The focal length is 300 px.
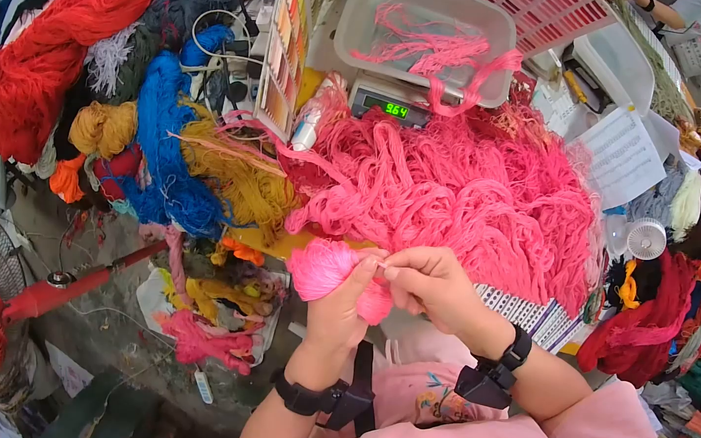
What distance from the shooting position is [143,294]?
104.6 centimetres

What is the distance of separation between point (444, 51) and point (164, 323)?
1.41 m

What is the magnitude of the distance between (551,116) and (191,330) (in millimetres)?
1409

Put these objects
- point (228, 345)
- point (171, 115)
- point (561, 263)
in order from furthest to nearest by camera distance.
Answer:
point (228, 345) > point (561, 263) > point (171, 115)

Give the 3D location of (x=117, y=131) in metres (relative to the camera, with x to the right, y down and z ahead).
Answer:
(-0.396, -0.146, 0.383)

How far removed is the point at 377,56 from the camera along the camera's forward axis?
44.8cm

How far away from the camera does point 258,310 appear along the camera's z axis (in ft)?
3.57

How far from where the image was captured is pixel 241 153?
1.553 ft

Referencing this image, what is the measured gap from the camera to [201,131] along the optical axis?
44.4 centimetres

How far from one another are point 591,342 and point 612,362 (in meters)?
0.11

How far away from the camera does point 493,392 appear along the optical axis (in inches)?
9.05

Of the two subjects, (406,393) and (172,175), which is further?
(172,175)

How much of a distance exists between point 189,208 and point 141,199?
127 millimetres

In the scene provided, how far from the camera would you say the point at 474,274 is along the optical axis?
54.5cm

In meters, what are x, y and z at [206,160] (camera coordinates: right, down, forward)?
(-0.237, -0.094, 0.449)

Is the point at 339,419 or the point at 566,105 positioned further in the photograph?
the point at 566,105

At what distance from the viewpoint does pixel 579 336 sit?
2.126 feet

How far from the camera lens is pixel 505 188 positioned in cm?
45.7

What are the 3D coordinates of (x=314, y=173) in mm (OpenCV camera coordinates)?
(-63, -79, 522)

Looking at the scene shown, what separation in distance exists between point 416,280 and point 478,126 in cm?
37.8

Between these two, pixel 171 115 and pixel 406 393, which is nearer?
pixel 406 393

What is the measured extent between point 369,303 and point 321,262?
6.4 centimetres

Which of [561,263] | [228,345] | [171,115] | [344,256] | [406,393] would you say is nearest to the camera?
[344,256]
